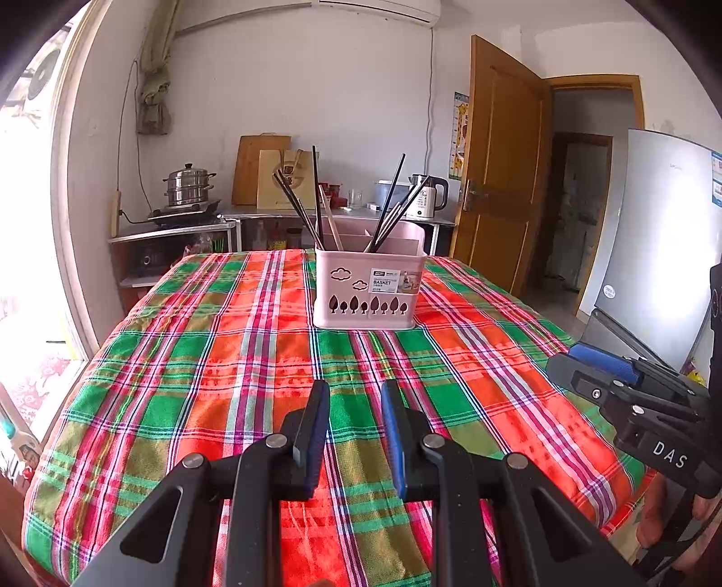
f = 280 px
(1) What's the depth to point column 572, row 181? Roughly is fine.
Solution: ~245 centimeters
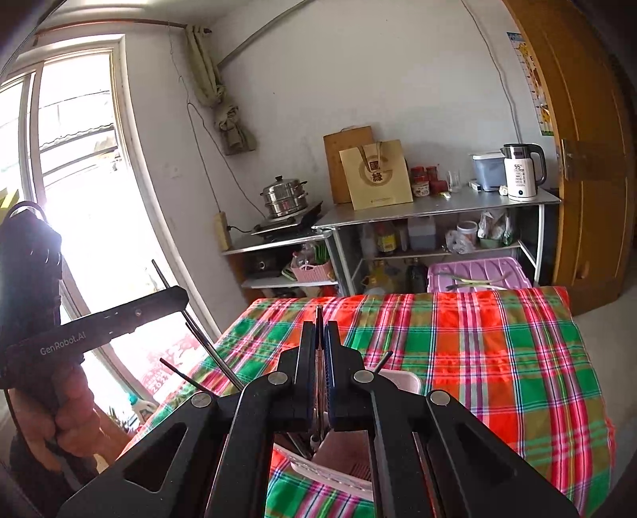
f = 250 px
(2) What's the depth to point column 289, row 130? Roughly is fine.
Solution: ~143 centimeters
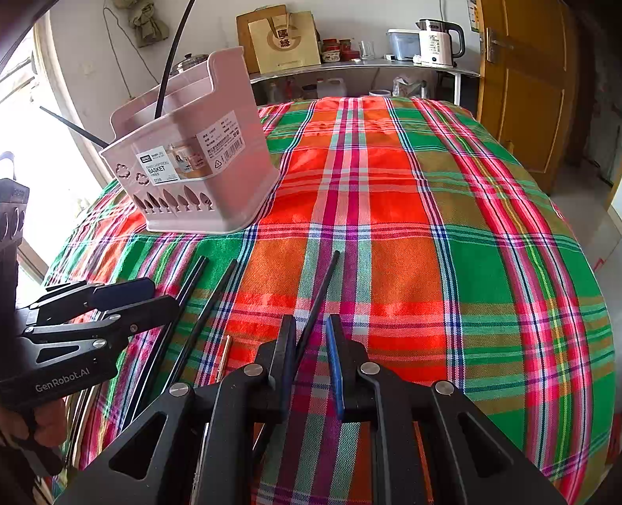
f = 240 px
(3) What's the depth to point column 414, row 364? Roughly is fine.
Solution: ~10 centimeters
